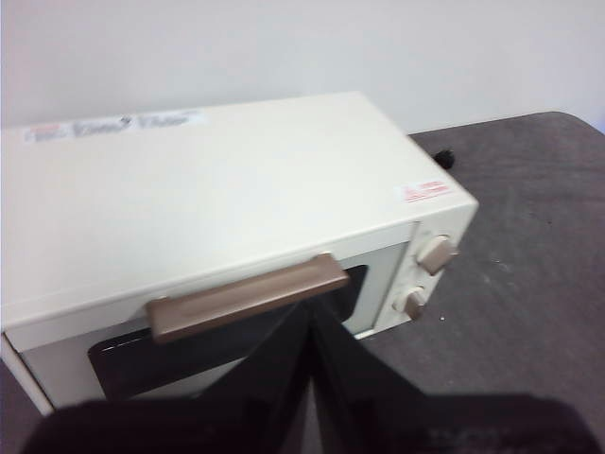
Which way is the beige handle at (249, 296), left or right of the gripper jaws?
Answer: Left.
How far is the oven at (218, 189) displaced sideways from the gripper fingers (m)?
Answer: Left: 0.072 m.
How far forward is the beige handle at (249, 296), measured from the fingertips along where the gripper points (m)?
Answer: 0.145 m.
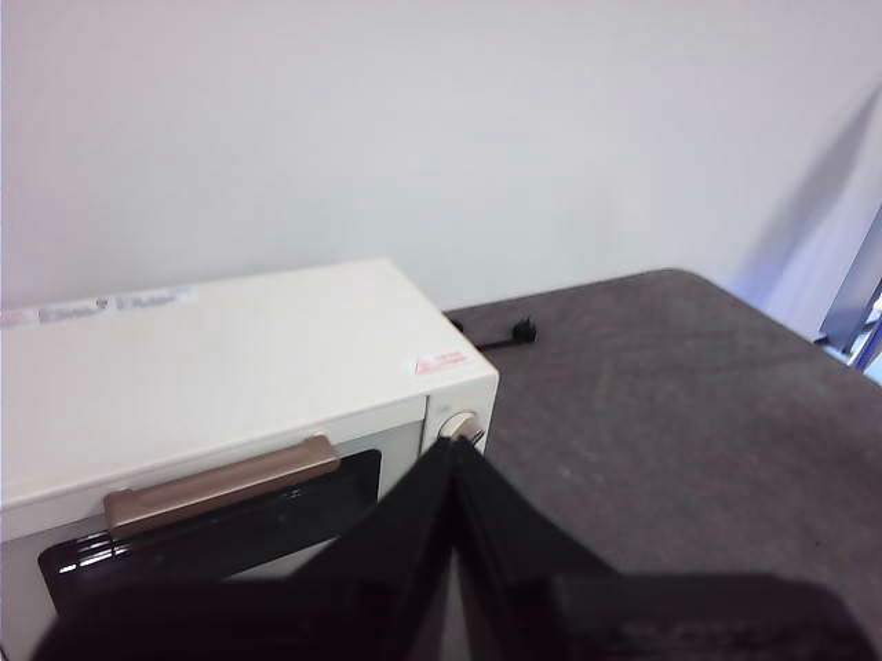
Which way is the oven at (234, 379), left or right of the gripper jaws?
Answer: Left.
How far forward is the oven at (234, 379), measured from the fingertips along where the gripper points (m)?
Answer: 0.297 m.
